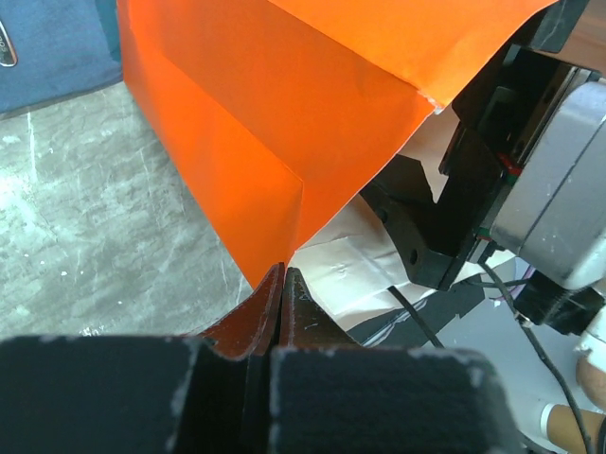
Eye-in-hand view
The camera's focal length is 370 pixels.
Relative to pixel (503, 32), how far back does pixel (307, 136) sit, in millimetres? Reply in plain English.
Subtracting the depth of pixel (503, 32) from that of pixel (307, 136) gives 38 mm.

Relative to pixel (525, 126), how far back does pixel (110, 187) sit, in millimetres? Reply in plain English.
Subtracting the depth of pixel (525, 126) from that of pixel (110, 187) gives 150 mm.

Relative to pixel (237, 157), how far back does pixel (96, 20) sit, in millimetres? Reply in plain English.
Subtracting the depth of pixel (237, 157) from that of pixel (96, 20) gives 111 mm.

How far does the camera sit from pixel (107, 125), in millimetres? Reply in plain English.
From the lens, pixel (107, 125) is about 284 mm away.

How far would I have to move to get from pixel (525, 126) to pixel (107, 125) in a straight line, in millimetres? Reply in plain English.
The actual distance between pixel (525, 126) and pixel (107, 125) is close to 280 mm.

